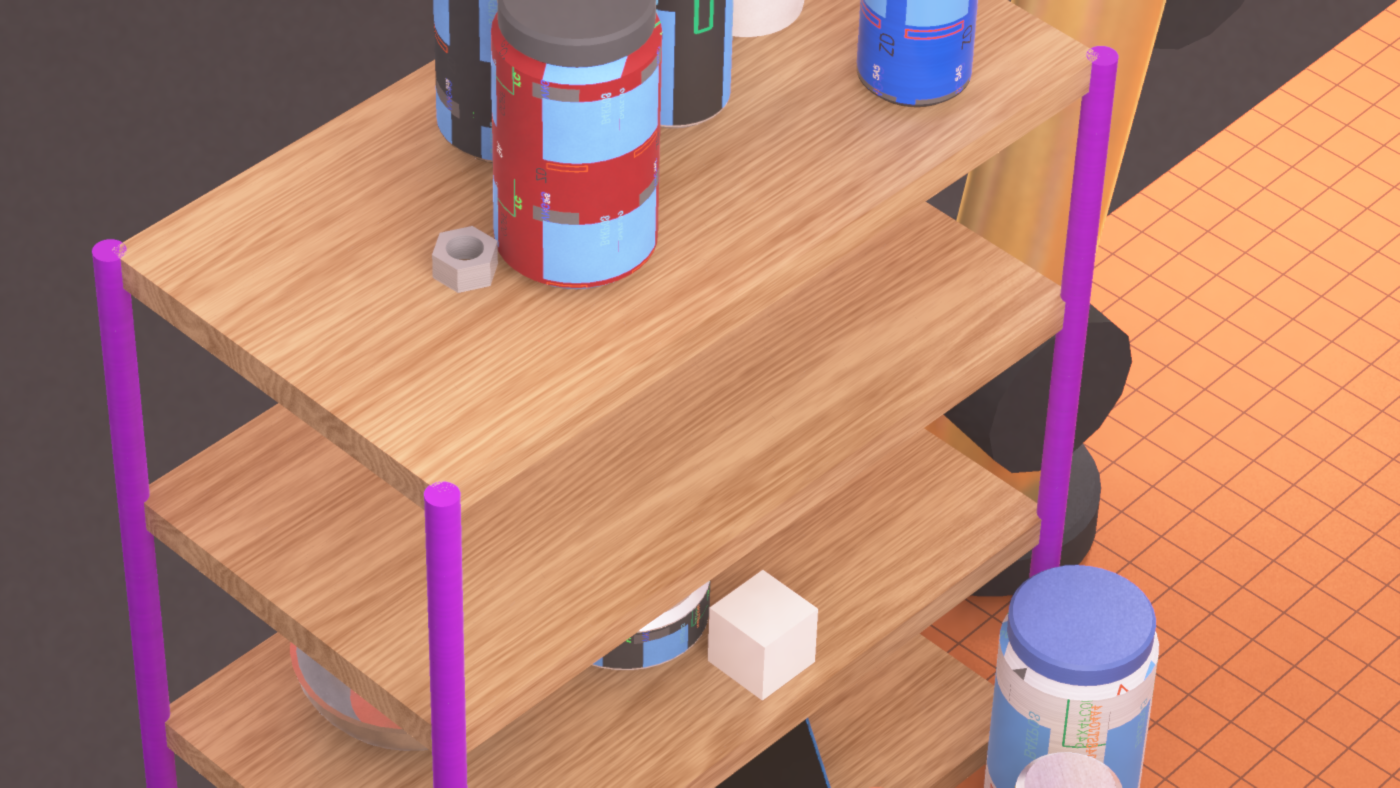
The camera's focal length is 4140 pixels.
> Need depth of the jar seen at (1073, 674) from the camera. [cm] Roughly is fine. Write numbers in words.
Two hundred seven centimetres
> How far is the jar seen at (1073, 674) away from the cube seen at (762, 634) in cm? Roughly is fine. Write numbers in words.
Seventeen centimetres
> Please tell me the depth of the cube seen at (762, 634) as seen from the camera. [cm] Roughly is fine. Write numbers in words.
Two hundred centimetres
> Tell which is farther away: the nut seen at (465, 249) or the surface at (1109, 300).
The surface at (1109, 300)
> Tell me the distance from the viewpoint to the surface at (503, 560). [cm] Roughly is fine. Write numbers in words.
One hundred eighty-eight centimetres
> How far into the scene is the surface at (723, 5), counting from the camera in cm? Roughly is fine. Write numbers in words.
One hundred eighty-four centimetres
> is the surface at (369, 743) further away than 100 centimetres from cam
Yes
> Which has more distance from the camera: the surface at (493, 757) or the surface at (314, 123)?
The surface at (314, 123)
